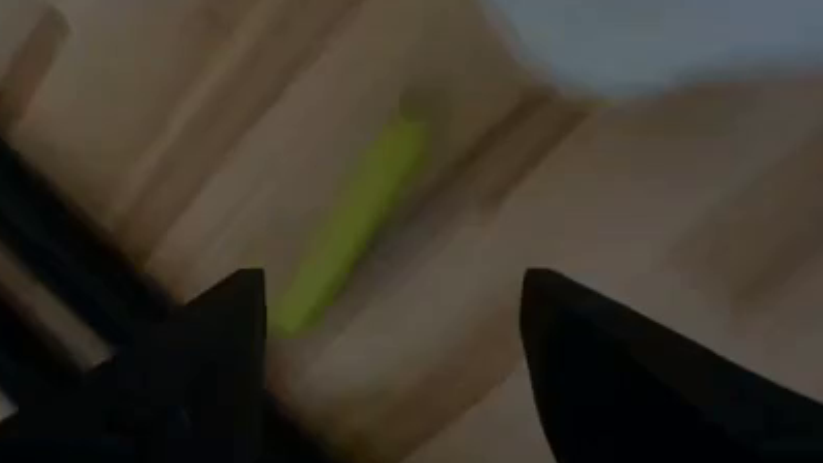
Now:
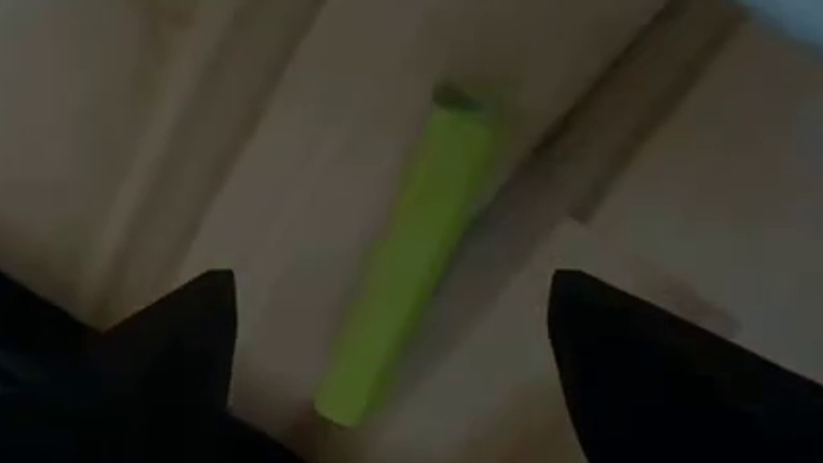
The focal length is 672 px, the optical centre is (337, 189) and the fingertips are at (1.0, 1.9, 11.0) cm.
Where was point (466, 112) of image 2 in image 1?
[412, 121]
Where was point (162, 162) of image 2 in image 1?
[194, 122]
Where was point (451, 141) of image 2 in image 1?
[399, 138]
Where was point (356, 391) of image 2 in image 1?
[301, 309]
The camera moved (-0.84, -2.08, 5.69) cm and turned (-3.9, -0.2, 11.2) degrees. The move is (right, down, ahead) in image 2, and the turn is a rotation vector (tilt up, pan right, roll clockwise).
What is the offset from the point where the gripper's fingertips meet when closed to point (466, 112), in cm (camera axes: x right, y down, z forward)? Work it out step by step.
Match in image 1: (412, 121)
Lens distortion: small
Corrected for the turn = (412, 121) rotated by (3.9, 0.2, -11.2) degrees = (396, 61)
Parallax in x = 396 − 466 = -70 px
Pixels from centre = 396 − 337 = 59 px
Depth = (focal length × move right − pixels from centre × move ahead) / parallax = (672 × (-0.84) − 59 × 5.69) / (-70) = (-564.48 − 335.71) / (-70) = -900.19 / (-70) = 12.9 cm
Right of the camera = (x − centre x) × depth / focal length = (466 − 337) × 12.9 / 672 = 2.5 cm
Down from the camera = (y − centre y) × depth / focal length = (112 − 189) × 12.9 / 672 = -1.5 cm
Offset = (right, down, depth) − fingertips = (2.5, -1.5, 12.9) − (1.0, 1.9, 11.0) = (1.5, -3.4, 1.9) cm
Between the fingers? no
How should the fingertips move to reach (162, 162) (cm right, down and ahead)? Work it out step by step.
Match in image 1: (194, 122)
Lens distortion: small
Corrected for the turn = (194, 122) rotated by (3.9, 0.2, -11.2) degrees = (181, 105)
Parallax in y = 105 − 162 = -57 px
Pixels from centre = 105 − 189 = -84 px
Depth = (focal length × move down − pixels from centre × move ahead) / parallax = (672 × (-2.08) − (-84) × 5.69) / (-57) = (-1397.76 − (-477.96)) / (-57) = -919.8 / (-57) = 16.1 cm
Right of the camera = (x − centre x) × depth / focal length = (162 − 337) × 16.1 / 672 = -4.2 cm
Down from the camera = (y − centre y) × depth / focal length = (162 − 189) × 16.1 / 672 = -0.6 cm
Offset = (right, down, depth) − fingertips = (-4.2, -0.6, 16.1) − (1.0, 1.9, 11.0) = (-5.2, -2.5, 5.1) cm
Between the fingers? no
